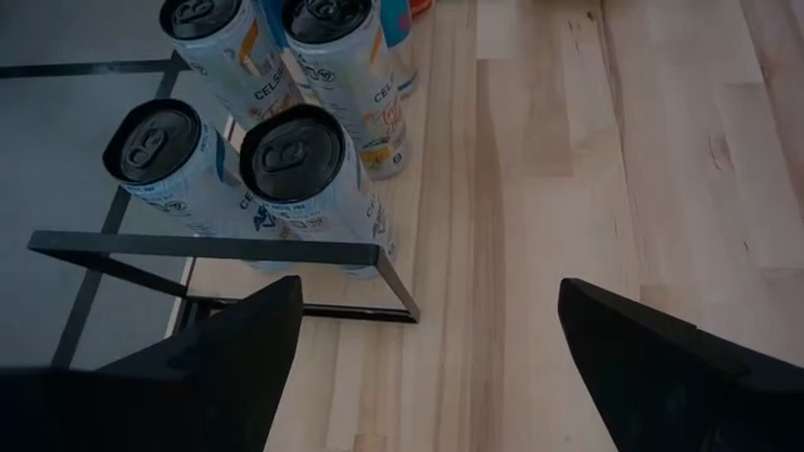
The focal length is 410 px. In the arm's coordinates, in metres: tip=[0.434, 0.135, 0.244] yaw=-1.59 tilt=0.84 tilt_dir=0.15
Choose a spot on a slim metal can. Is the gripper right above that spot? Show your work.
Slim metal can: at (303, 173)
Going straight down, the gripper lands at: (475, 393)
Offset right in the image ≈ -0.067 m
Offset up in the image ≈ 0.078 m
Image right, in the arm's axes = (cos(yaw), sin(yaw)) = (cos(-1.59), sin(-1.59)) = (-0.019, -1.000)
Image up, in the arm's axes = (-sin(yaw), cos(yaw)) = (1.000, -0.019)
Move = offset right × image right + offset up × image up = -0.067 × (-0.019, -1.000) + 0.078 × (1.000, -0.019) = (0.079, 0.066) m
Target = tip + move = (0.434, 0.135) + (0.079, 0.066) = (0.513, 0.201) m
Distance to move = √(0.079² + 0.066²) = 0.103 m
Lined up (within 0.02 m)? 0.103 ≥ 0.02, so no
